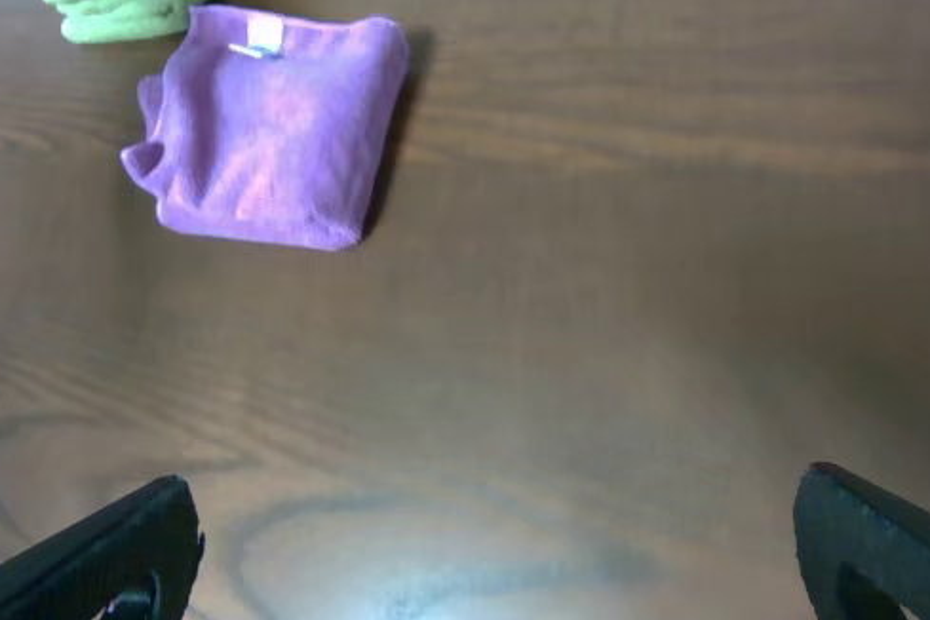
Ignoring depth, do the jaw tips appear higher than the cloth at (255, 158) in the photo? no
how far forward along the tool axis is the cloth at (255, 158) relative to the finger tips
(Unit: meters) 0.26 m
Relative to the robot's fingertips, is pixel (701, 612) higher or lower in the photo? lower
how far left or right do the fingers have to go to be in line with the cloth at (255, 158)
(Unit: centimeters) left 12 cm
